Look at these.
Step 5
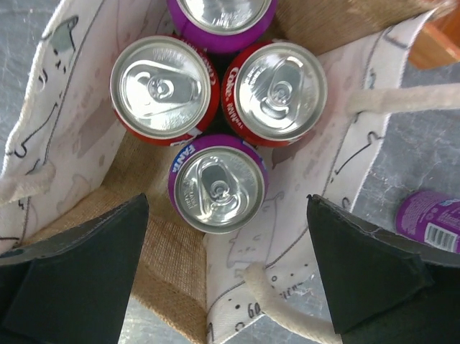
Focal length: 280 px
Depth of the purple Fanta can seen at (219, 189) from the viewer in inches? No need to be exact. About 7 in.
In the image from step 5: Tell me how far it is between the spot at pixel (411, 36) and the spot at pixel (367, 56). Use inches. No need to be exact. About 1 in.
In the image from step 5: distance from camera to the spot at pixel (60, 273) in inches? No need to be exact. About 3 in.
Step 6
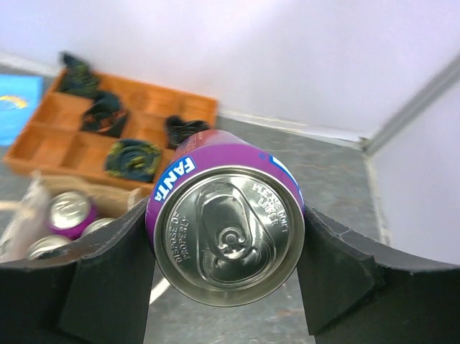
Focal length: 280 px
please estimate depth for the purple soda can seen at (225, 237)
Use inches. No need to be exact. About 4 in.
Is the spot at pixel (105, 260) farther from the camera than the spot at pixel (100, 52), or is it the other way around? The spot at pixel (100, 52).
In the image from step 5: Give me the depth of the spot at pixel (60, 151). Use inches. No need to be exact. About 6 in.
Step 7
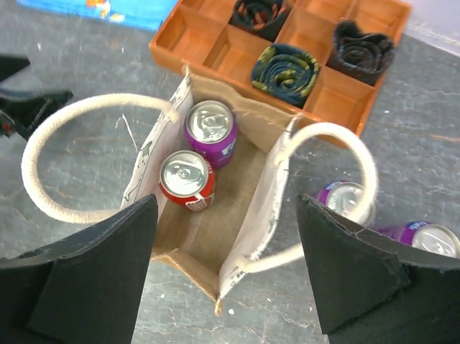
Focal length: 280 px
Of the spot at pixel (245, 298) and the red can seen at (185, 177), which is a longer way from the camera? The spot at pixel (245, 298).
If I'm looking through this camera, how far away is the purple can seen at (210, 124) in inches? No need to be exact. About 13 in.
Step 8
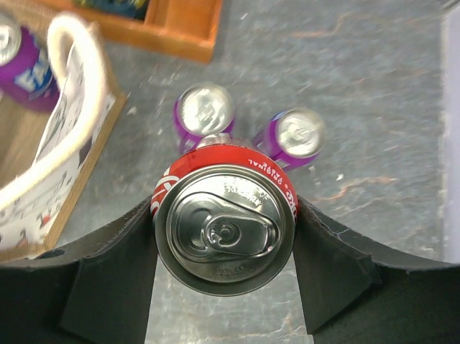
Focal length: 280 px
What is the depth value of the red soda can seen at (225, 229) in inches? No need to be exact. About 4 in.
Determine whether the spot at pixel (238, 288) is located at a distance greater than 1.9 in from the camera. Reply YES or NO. YES.
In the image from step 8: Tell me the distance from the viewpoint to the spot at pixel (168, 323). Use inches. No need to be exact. About 13 in.
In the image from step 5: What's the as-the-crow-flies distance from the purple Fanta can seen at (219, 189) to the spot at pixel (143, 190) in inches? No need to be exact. About 5 in.
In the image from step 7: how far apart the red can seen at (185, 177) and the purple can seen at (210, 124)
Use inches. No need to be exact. About 3 in.
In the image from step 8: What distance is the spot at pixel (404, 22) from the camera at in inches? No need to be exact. About 19 in.
